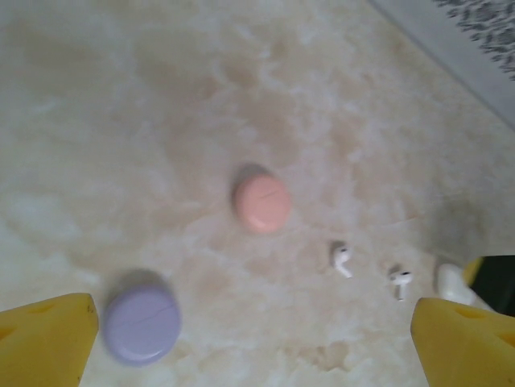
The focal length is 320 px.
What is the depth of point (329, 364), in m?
0.287
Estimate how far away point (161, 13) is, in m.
0.262
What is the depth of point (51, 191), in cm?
20.2
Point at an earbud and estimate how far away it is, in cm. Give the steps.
Position in the image: (340, 253)
Opposite edges: (339, 246), (343, 274)
Size in the image = √((343 − 339)² + (274 − 246)²) = 28 px
Actual size ≈ 2.8 cm
Depth = focal length × actual size / size in the image = 320 × 2.8 / 28 = 32.0 cm
